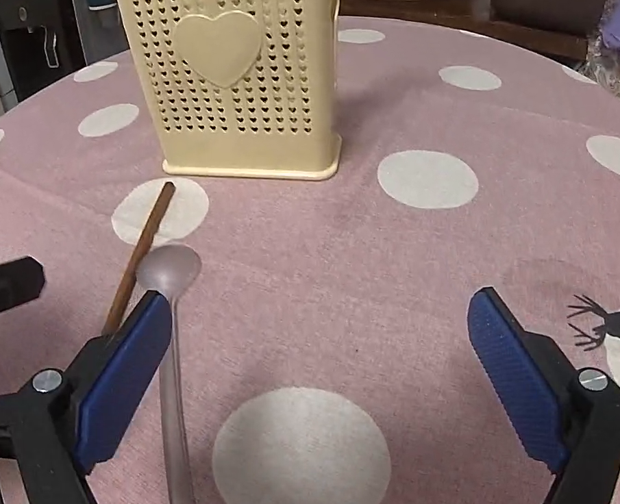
Please report the distance between the lens and the point at (436, 267). [millimeters] A rough figure will do.
Answer: 225 mm
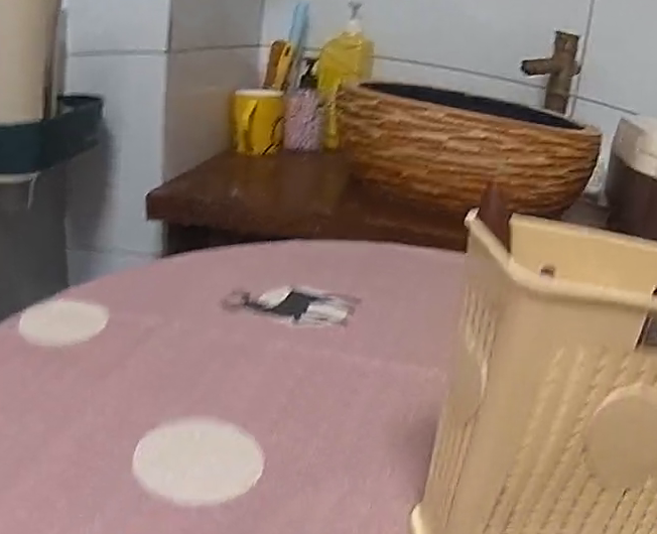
Please report the distance between the lens and the point at (601, 126). [millimeters] A rough figure will do.
Answer: 1087 mm
